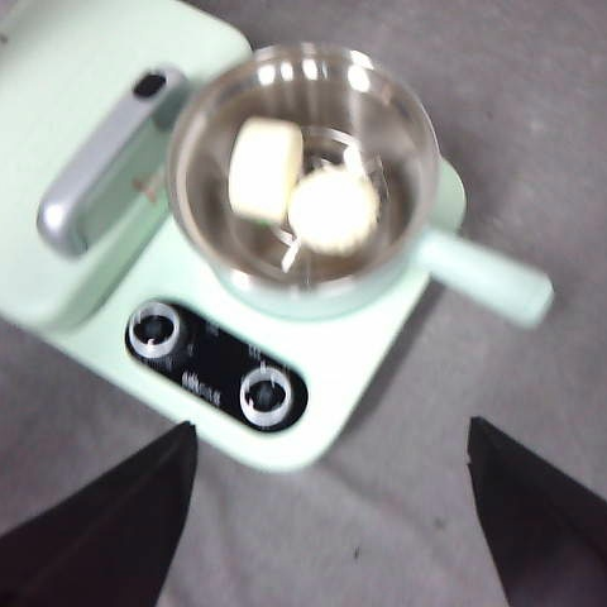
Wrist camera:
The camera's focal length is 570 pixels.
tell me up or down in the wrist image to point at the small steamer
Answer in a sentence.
Judging by the wrist camera, the tool tip reaches alignment with the small steamer by moving up.
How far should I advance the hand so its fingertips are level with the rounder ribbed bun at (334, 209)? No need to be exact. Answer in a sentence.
The approach depth from the fingertips to the rounder ribbed bun at (334, 209) is about 9 inches.
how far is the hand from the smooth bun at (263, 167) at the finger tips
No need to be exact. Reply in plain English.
Straight-line range from the fingertips to the smooth bun at (263, 167): 10 inches.
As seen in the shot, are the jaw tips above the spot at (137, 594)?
Yes.
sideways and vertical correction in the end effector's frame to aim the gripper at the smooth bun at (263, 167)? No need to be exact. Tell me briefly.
Move the gripper 2 inches left and 1 inch up.
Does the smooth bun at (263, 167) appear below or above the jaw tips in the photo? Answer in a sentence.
The smooth bun at (263, 167) appears above the jaw tips in the photo.
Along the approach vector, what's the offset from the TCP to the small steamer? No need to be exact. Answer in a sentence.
In the pointing direction, the distance still to close between the jaws and the small steamer is 9 inches.
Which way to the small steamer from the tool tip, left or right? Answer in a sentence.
With the gripper as reference, the small steamer sits to the right.
